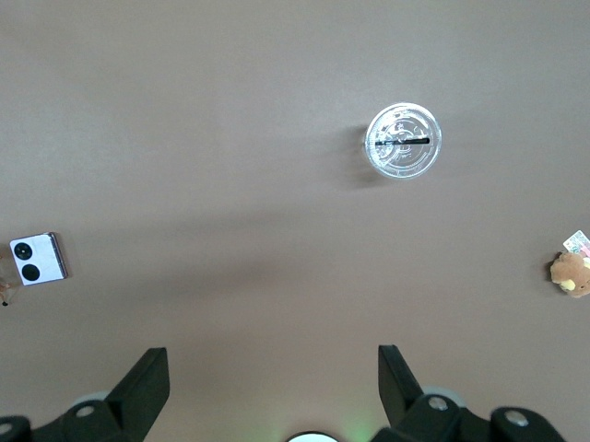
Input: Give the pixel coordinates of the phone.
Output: [37, 261]
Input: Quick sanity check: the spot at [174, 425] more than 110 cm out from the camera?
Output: no
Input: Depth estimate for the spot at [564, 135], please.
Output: 58 cm
